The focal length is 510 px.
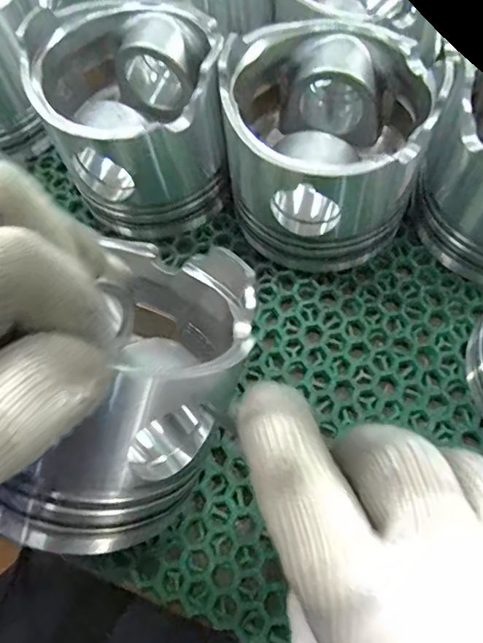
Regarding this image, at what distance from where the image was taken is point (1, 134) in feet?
0.964

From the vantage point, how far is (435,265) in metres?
0.265

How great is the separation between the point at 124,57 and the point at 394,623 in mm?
262

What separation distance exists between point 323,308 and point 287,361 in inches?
1.33

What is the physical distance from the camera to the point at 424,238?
0.276 metres

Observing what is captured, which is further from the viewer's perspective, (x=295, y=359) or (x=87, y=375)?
(x=295, y=359)

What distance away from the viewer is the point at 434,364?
24.3 cm

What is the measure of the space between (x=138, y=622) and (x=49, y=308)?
326 millimetres

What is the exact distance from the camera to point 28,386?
118mm

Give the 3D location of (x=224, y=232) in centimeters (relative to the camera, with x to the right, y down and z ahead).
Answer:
(-0.9, -4.9, 28.1)

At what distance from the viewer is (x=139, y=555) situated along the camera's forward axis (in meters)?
0.218

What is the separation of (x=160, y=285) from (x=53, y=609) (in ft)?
0.914

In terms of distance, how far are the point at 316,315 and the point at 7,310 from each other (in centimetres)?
16.8

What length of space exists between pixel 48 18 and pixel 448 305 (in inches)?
9.25

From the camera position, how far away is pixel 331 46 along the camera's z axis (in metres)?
0.242

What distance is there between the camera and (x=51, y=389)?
0.393 feet

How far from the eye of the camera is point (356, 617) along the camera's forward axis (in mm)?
111

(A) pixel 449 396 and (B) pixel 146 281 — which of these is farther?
(A) pixel 449 396

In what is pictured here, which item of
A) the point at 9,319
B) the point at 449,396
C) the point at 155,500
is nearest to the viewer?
the point at 9,319

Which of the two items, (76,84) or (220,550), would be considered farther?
(76,84)

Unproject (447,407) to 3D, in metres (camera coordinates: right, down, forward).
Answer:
(0.095, 0.039, 0.235)

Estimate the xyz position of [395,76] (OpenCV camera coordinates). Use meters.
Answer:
(0.073, -0.116, 0.243)

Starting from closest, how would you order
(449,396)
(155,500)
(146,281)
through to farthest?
1. (155,500)
2. (146,281)
3. (449,396)
